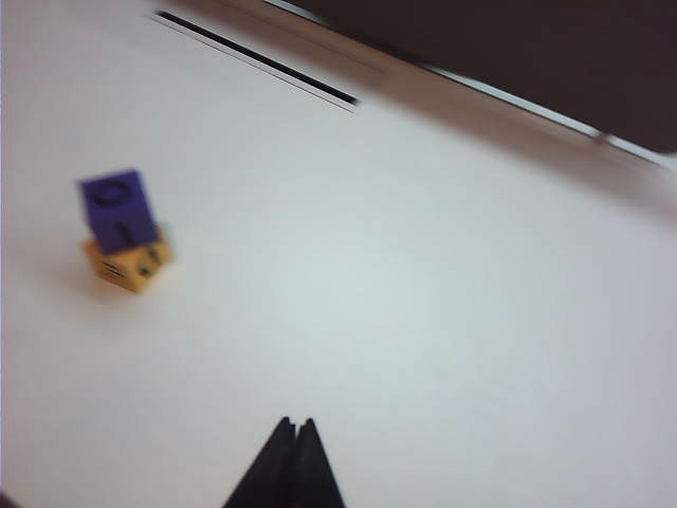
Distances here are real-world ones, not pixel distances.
[request] How far is it from pixel <119, 77> over to pixel <438, 161>? No need to be exact. Say it as you would aloud.
[reply] forty-six centimetres
[request] Calculate the distance from pixel <614, 215> to the orange block at <127, 262>. No need to be exact. Say it as you would aloud.
[reply] fifty-six centimetres
[request] Would you say the orange block at <127, 262> sits under 60 centimetres away from the camera? Reply YES or NO.
[reply] YES
[request] Please verify whether the lens is less than 110 centimetres from pixel <202, 155>. Reply YES or NO.
[reply] YES
[request] Of pixel <119, 77> and pixel <237, 261>, is the latter farther from the camera? Reply YES or NO.
[reply] NO
[request] how far is pixel <92, 206> from pixel <202, 155> in real life
No need to be exact. Say it as you would aloud.
[reply] twenty-one centimetres
[request] which of pixel <614, 215> and pixel <92, 206> does the camera see from farther away
[reply] pixel <614, 215>
